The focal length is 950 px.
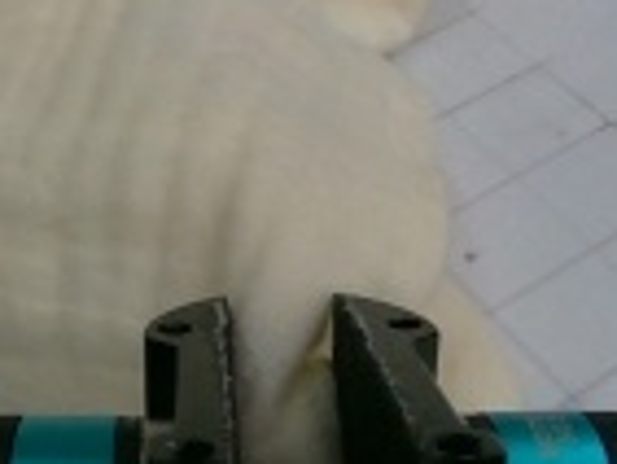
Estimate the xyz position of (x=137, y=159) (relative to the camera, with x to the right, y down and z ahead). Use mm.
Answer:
(-25, -10, 136)

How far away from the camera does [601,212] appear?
17.8cm

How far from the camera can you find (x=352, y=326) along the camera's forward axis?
104 mm

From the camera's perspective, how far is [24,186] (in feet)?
0.445

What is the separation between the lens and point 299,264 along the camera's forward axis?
0.418ft

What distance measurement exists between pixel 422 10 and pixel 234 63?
68mm

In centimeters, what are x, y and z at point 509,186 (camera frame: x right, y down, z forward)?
(3.6, -0.8, 18.0)

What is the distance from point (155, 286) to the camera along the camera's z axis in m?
0.134

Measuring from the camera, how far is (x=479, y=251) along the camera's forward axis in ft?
0.559

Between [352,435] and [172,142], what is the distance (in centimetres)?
5.7

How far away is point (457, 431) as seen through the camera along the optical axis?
0.079 metres

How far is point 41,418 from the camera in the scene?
0.276ft

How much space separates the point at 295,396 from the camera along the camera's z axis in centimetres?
11.4

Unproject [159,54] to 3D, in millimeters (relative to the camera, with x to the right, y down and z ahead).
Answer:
(-24, -28, 153)
